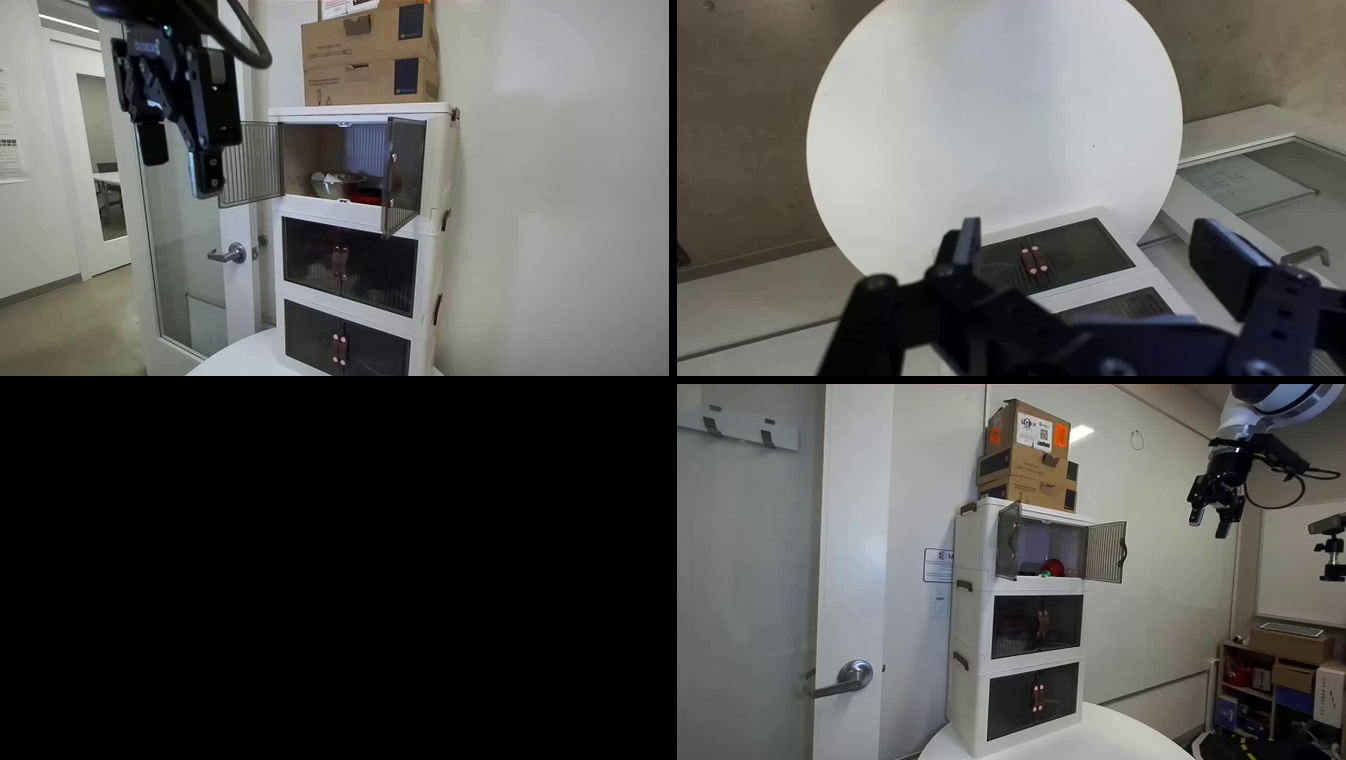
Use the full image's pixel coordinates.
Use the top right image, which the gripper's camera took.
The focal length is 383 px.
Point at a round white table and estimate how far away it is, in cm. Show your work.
Location: (990, 114)
Opposite edges: (807, 156), (1179, 156)
Span in pixels = 1179 - 807 = 372 px
True span ≈ 90.7 cm
Distance from the camera = focal length × true span / span in pixels = 383 × 90.7 / 372 = 93.4 cm
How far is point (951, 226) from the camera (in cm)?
99.6
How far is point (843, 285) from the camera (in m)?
1.499
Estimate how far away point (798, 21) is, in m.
1.359
